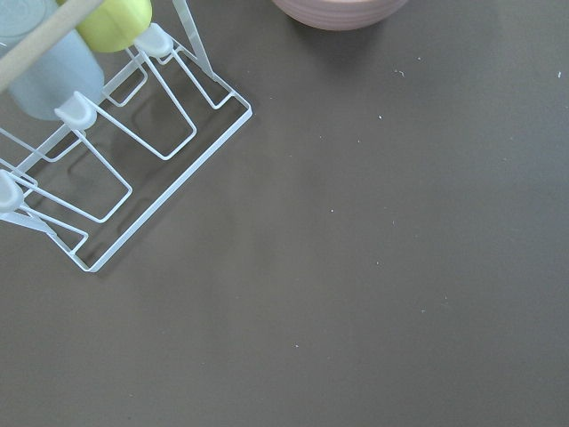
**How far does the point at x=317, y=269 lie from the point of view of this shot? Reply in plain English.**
39.5 centimeters or so.

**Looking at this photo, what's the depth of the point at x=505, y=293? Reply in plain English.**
It's roughly 38.7 centimeters from the lens.

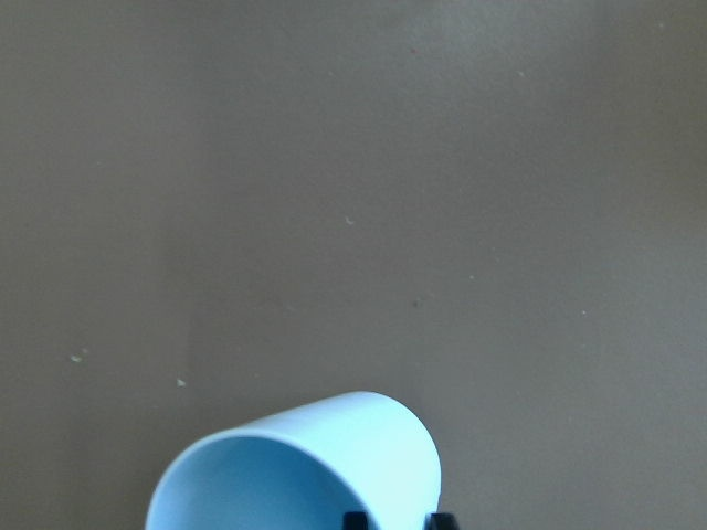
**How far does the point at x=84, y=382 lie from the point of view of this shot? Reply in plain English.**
21.7 centimeters or so.

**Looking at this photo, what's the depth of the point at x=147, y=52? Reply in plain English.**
It's roughly 21.4 centimeters from the lens.

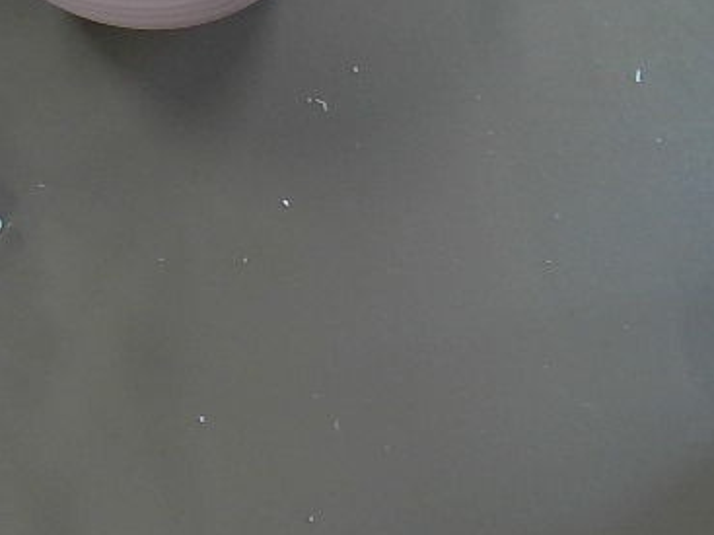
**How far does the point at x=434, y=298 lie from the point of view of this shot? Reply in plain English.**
42.9 centimeters or so.

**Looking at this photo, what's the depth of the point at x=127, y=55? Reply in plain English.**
It's roughly 45.0 centimeters from the lens.

